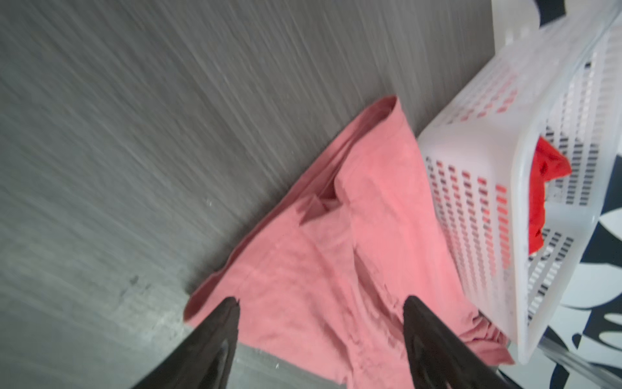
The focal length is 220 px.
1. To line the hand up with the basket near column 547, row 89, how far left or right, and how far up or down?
Right by 5.6 inches and up by 3.1 inches.
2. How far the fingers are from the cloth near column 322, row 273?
3.7 inches.
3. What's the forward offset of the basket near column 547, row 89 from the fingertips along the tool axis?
3.1 inches.
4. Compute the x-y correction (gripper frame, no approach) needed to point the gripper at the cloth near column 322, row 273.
Right by 0.2 inches and down by 2.3 inches.
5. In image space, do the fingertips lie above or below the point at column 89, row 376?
Above.
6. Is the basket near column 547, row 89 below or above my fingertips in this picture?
Above.
